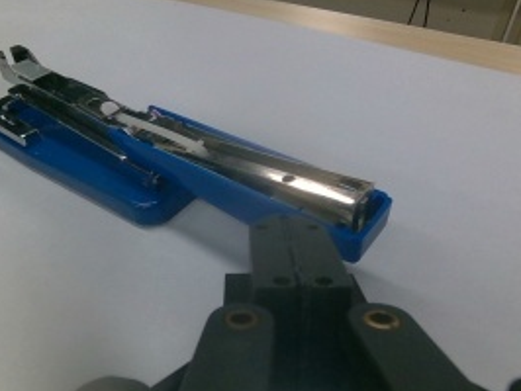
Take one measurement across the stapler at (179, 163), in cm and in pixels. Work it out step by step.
Actual size ≈ 4.6 cm
Endpoints: (155, 225), (196, 121)
Size in pixels = √((196 − 155)² + (225 − 121)²) = 112 px
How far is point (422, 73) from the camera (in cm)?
26.4
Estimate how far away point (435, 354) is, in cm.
5.9
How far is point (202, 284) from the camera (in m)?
0.156
